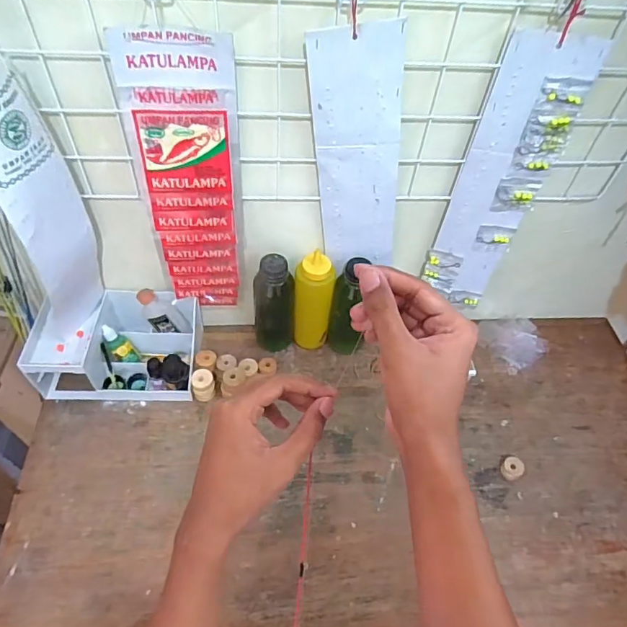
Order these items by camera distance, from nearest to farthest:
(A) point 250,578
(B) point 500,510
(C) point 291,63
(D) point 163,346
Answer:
(C) point 291,63
(A) point 250,578
(B) point 500,510
(D) point 163,346

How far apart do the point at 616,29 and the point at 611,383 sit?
1.802 feet

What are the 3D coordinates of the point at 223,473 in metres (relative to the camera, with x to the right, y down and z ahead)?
(-0.061, 0.109, 0.325)

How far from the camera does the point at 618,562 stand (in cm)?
63.5

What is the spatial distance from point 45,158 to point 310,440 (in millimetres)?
412

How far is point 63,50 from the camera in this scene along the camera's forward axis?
18.60 inches

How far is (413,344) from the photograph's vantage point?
308 millimetres

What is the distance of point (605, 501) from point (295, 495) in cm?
44.2

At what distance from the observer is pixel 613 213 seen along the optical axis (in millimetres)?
697

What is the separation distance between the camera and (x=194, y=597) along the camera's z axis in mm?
310

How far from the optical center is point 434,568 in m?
0.313

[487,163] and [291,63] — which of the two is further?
[487,163]

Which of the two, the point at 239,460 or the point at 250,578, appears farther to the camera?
the point at 250,578

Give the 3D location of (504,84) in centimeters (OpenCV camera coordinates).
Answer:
(20.5, -24.6, 51.4)

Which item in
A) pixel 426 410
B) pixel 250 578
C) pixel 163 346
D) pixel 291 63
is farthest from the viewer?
pixel 163 346

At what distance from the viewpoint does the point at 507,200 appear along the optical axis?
0.613 meters

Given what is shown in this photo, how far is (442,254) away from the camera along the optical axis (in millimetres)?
704

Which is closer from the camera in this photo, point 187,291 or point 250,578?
point 250,578

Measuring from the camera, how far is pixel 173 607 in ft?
1.015

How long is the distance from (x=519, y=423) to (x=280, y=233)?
1.563ft

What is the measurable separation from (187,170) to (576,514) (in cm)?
69.4

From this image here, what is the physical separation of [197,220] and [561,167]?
483 millimetres

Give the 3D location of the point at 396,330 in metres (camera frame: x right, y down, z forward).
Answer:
(0.053, 0.011, 0.307)
